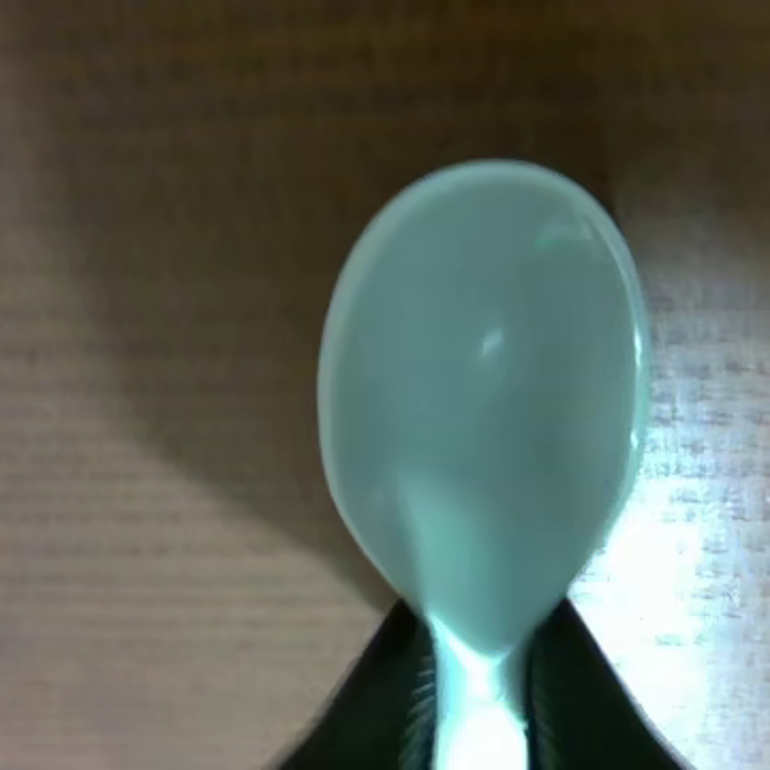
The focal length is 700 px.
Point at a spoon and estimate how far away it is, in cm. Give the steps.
Pixel: (482, 353)
Opposite edges: (324, 465), (636, 465)
Span in pixels = 636 - 324 = 312 px
True span ~ 3.4 cm
Distance from the camera = focal length * true span / span in pixels = 700 * 3.4 / 312 = 7.6 cm
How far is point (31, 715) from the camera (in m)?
0.114
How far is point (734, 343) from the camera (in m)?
0.074
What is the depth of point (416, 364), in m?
0.071
